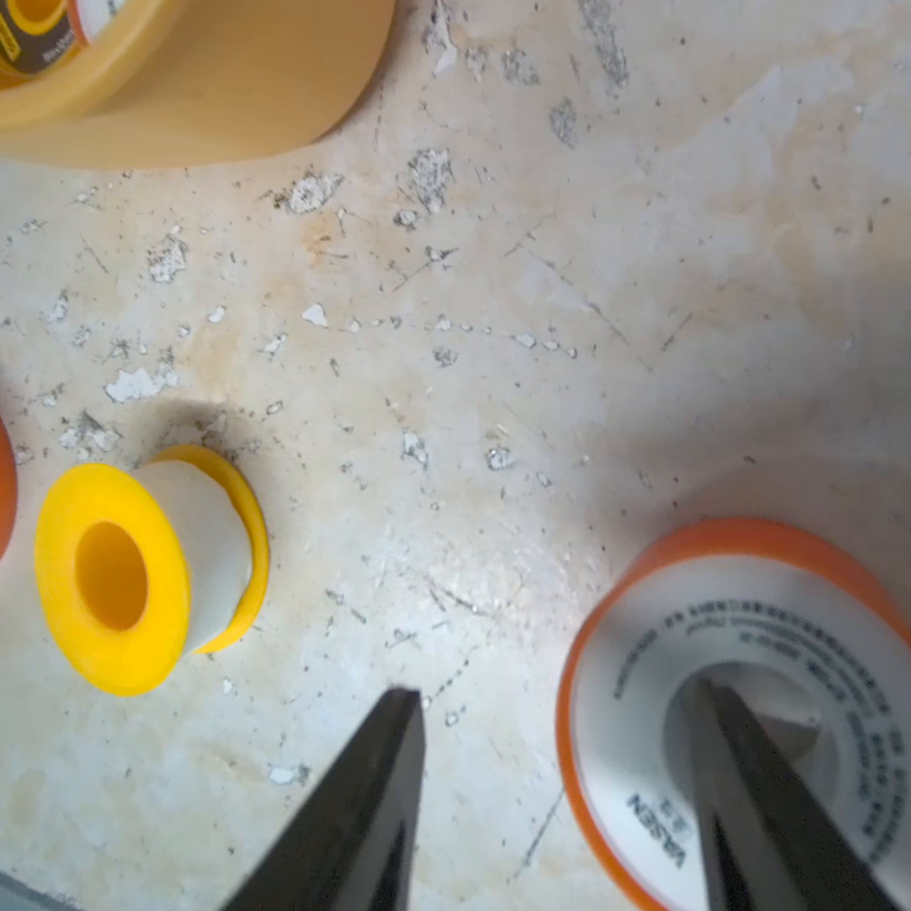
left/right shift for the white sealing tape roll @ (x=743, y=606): right 1.3 inches
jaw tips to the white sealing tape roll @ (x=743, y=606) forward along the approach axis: 0.4 inches
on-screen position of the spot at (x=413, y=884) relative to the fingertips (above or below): below
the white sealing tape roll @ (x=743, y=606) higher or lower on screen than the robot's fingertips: higher
